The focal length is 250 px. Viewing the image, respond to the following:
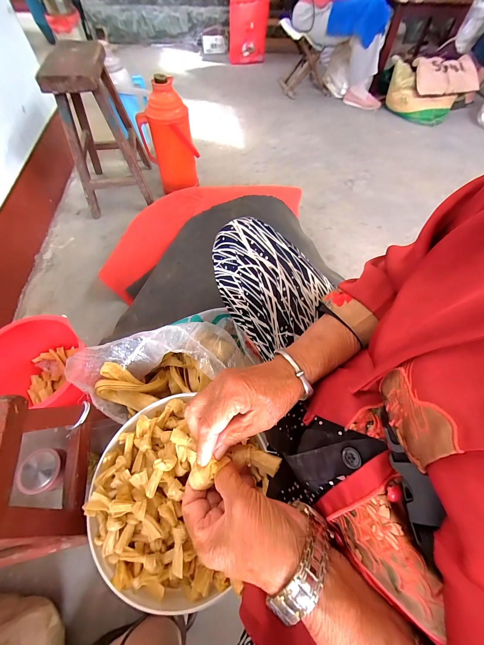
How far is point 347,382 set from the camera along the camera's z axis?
22.2cm

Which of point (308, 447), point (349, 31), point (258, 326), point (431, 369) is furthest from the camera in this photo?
point (349, 31)

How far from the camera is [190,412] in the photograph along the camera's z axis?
237 mm

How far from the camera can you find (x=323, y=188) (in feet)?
3.825

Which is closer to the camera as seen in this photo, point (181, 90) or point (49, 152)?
point (49, 152)

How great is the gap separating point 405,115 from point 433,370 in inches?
93.01

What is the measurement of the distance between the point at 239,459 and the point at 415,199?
4.604ft

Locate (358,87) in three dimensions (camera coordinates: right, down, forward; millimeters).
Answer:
(780, -1574, 1681)

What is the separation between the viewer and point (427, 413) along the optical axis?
0.128 m

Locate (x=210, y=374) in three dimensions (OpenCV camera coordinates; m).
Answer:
(-0.054, 0.088, 0.428)

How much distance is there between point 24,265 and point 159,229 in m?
0.645

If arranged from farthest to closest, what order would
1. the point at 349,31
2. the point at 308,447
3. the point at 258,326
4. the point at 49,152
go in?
1. the point at 349,31
2. the point at 49,152
3. the point at 258,326
4. the point at 308,447

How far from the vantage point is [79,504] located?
15.05 inches

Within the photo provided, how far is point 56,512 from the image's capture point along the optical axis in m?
0.346

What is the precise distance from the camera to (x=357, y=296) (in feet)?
0.933

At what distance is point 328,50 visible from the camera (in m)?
1.755

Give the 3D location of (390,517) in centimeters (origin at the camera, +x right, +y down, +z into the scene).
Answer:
(10.0, 13.1, 16.9)

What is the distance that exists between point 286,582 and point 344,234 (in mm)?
1095

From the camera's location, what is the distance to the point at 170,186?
1.144 metres

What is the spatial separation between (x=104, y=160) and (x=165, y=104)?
1.921 feet

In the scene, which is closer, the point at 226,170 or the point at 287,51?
the point at 226,170

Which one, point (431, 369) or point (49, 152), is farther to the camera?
point (49, 152)

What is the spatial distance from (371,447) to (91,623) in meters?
0.676
